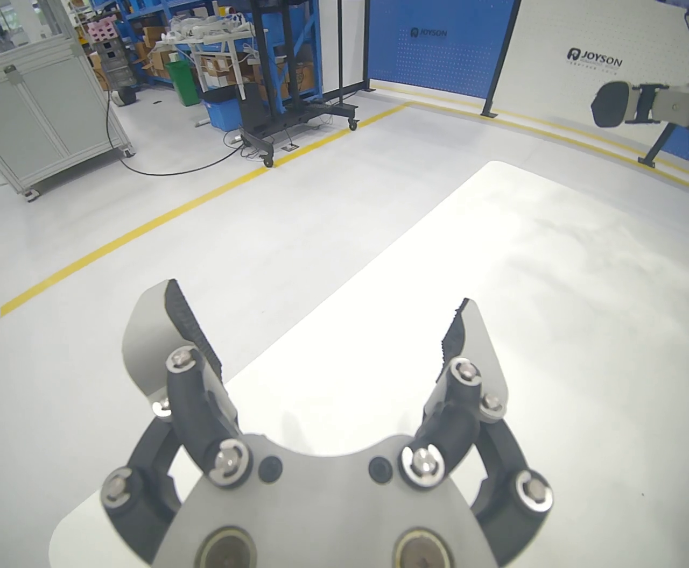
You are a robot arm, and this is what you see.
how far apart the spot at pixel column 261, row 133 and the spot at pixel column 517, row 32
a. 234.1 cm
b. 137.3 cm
a
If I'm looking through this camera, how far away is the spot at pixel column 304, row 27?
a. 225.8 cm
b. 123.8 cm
a
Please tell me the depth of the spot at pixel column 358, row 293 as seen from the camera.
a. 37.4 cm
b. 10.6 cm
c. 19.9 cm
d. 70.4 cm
a
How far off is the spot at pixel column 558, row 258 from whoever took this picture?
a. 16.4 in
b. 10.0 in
a
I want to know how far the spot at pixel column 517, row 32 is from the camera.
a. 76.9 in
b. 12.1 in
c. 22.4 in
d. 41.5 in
a
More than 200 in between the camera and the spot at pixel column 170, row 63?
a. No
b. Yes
a
